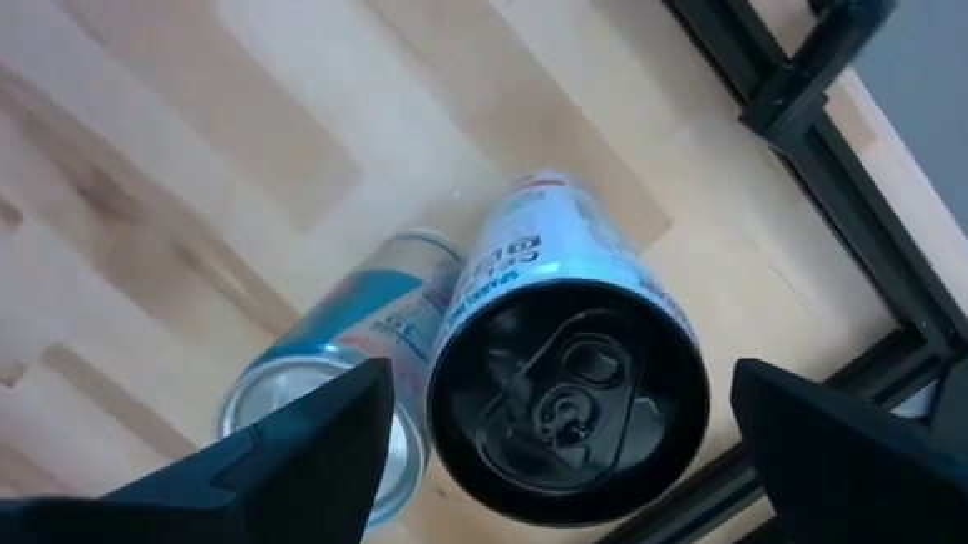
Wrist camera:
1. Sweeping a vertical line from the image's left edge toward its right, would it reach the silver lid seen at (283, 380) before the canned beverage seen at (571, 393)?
Yes
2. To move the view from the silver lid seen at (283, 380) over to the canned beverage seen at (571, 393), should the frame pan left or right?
Right
